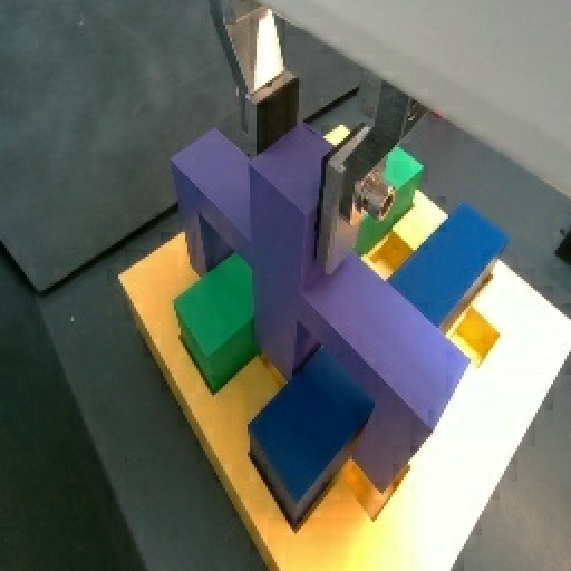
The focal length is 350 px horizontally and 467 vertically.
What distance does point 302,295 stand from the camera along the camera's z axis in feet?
0.48

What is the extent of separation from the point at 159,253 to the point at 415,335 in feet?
0.62

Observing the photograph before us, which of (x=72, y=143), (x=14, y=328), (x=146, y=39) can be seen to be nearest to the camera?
(x=14, y=328)

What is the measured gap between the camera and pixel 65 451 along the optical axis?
8.15 inches

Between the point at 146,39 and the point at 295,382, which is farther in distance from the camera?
the point at 146,39

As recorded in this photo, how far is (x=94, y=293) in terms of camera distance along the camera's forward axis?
0.30 m

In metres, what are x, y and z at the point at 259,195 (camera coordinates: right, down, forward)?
(-0.007, -0.027, 0.135)

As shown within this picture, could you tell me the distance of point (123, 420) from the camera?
252 millimetres

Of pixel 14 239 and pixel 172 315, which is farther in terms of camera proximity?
pixel 14 239

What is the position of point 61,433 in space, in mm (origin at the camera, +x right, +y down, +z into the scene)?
(-134, 67, 213)

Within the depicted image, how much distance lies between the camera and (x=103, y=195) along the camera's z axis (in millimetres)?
314

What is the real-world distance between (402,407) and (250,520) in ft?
0.33

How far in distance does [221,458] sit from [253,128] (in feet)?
0.43

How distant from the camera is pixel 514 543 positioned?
0.23 m

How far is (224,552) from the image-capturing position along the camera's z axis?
0.21 metres

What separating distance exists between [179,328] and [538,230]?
0.37 metres

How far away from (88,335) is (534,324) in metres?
0.34

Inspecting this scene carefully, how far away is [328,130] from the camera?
0.43 metres

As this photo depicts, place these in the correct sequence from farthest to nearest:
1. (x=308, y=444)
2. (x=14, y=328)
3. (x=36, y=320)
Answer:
1. (x=36, y=320)
2. (x=14, y=328)
3. (x=308, y=444)

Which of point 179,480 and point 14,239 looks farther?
point 14,239

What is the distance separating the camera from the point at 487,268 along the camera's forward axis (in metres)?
0.23

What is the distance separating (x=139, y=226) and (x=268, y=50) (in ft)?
0.80

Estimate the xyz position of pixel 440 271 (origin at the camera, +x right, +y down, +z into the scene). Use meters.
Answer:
(0.104, -0.008, 0.223)
